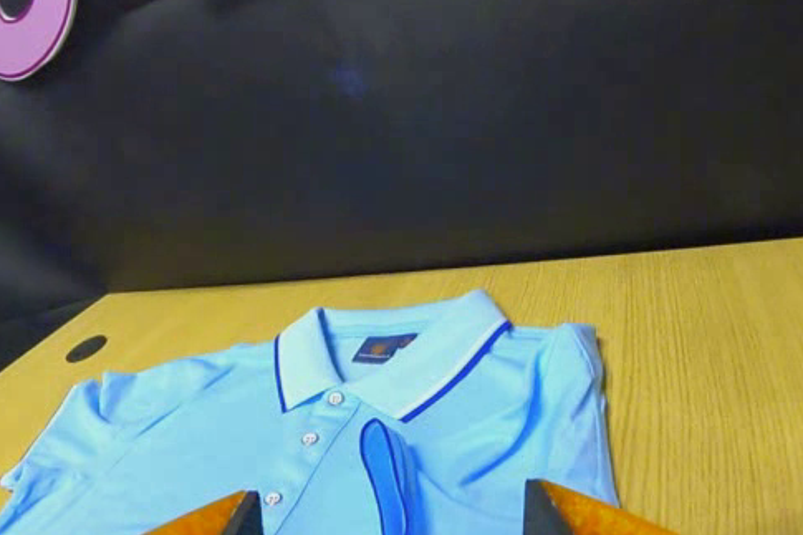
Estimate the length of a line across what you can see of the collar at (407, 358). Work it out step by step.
Physical span ~ 13.9 cm
Opposite edges: (276, 374), (485, 350)
Span in the image = sqrt((485 - 276)**2 + (374 - 350)**2) = 210 px
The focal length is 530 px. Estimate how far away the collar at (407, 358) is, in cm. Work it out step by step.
Distance from the camera = focal length * physical span / span in the image = 530 * 13.9 / 210 = 35.1 cm
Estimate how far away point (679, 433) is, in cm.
21.9
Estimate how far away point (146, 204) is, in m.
0.493
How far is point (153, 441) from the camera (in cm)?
30.9
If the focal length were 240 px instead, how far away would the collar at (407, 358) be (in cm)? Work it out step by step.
Distance from the camera = focal length * physical span / span in the image = 240 * 13.9 / 210 = 15.9 cm
